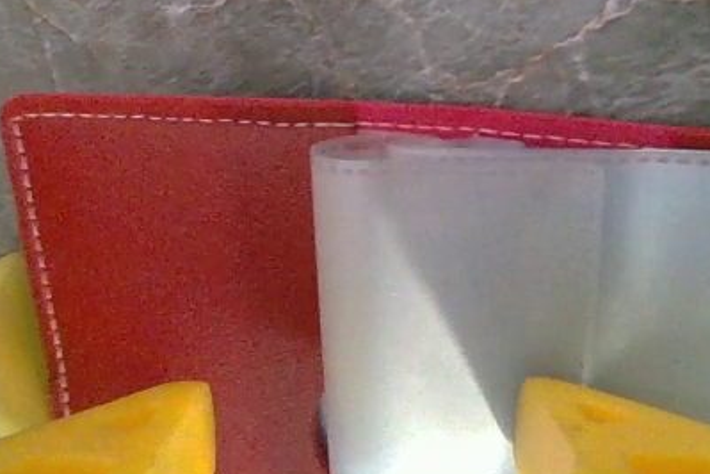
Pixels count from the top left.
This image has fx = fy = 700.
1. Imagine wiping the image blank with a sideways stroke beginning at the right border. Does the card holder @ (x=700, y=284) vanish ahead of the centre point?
yes
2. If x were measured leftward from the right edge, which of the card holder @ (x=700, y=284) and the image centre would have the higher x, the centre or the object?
the centre
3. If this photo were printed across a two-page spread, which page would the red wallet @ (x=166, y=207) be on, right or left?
left
